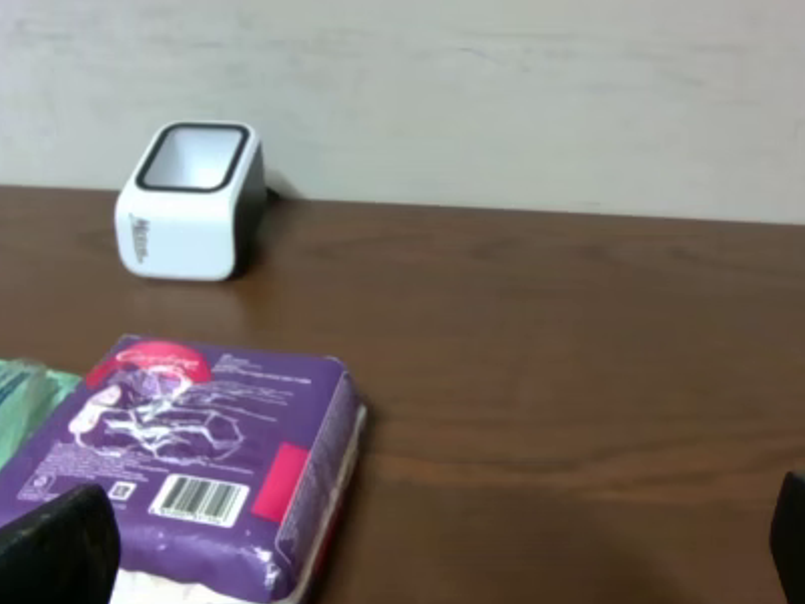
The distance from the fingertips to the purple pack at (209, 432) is 19 centimetres.
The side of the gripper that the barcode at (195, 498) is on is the left.
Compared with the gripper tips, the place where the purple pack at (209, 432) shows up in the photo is higher.
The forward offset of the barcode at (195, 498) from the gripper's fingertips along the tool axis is 11 centimetres.
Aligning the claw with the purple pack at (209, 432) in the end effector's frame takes 9 centimetres to the left and 9 centimetres down.
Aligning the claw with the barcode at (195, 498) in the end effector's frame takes 9 centimetres to the left and 9 centimetres down.
